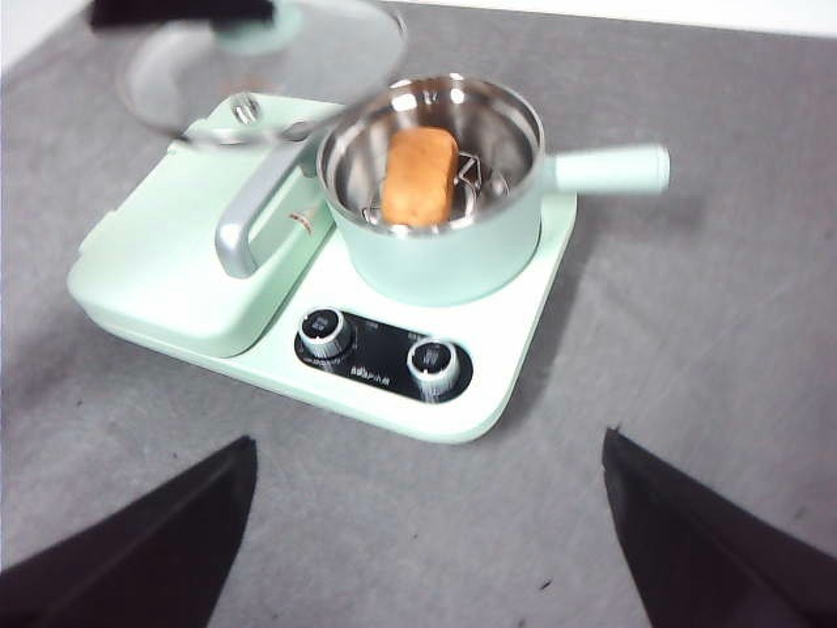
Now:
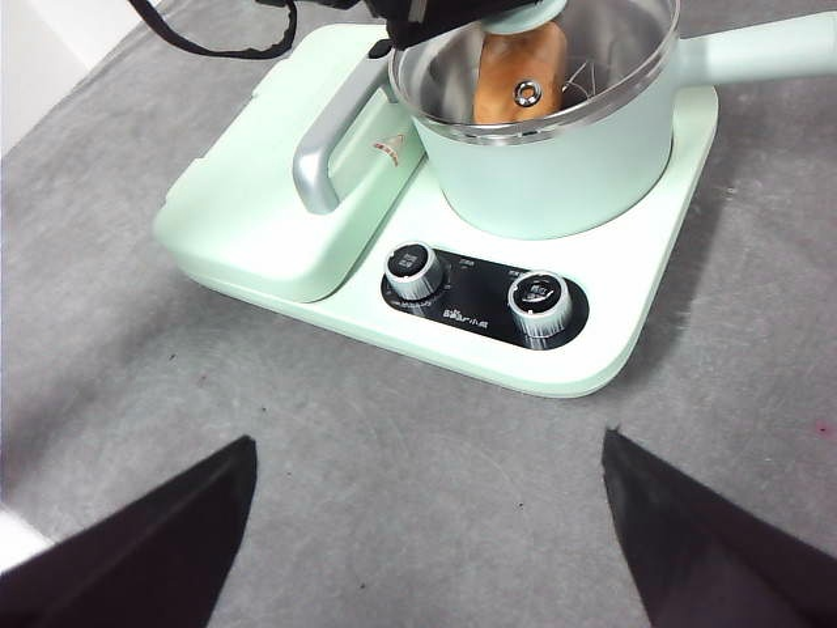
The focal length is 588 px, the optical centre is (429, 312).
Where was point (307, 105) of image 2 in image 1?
[224, 169]
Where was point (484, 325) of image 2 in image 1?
[386, 381]
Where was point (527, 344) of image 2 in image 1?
[422, 399]
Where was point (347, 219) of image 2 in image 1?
[264, 282]
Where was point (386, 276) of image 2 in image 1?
[299, 336]
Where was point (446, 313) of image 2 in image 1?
[353, 370]
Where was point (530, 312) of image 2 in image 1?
[425, 372]
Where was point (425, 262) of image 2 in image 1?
[336, 326]
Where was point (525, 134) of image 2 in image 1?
[423, 229]
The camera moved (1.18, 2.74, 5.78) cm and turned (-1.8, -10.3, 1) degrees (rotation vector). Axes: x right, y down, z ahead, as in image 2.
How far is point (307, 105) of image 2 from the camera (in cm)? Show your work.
Match in image 1: (224, 169)
Lens distortion: small
Without the rotation = (224, 169) rotated by (1.8, 10.3, -1) degrees = (333, 159)
Parallax in y = 159 − 105 = 54 px
Pixels from centre = 159 − 312 = -153 px
Depth = (focal length × move down − pixels from centre × move ahead) / parallax = (588 × 2.74 − (-153) × 5.78) / 54 = (1611.12 − (-884.34)) / 54 = 2495.46 / 54 = 46.2 cm
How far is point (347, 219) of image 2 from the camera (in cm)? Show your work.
Match in image 1: (264, 282)
Lens distortion: small
Without the rotation = (264, 282) rotated by (1.8, 10.3, -1) degrees = (373, 267)
Parallax in y = 267 − 219 = 48 px
Pixels from centre = 267 − 312 = -45 px
Depth = (focal length × move down − pixels from centre × move ahead) / parallax = (588 × 2.74 − (-45) × 5.78) / 48 = (1611.12 − (-260.1)) / 48 = 1871.22 / 48 = 39.0 cm
